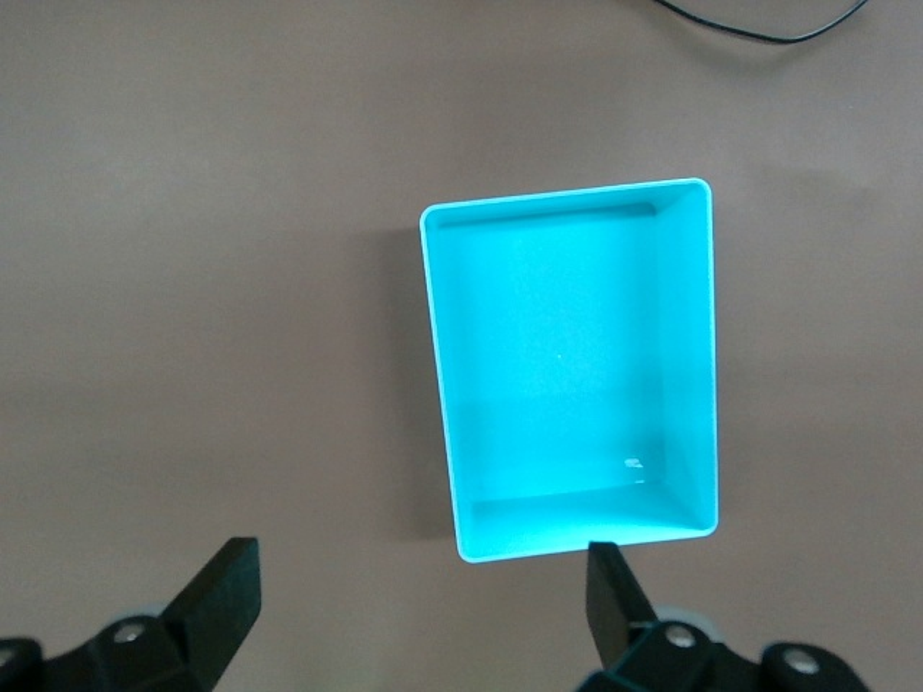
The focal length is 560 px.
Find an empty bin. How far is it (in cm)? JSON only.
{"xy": [570, 374], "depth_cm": 58.6}
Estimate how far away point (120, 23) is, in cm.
51.4
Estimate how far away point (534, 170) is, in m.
0.548
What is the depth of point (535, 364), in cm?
58.3
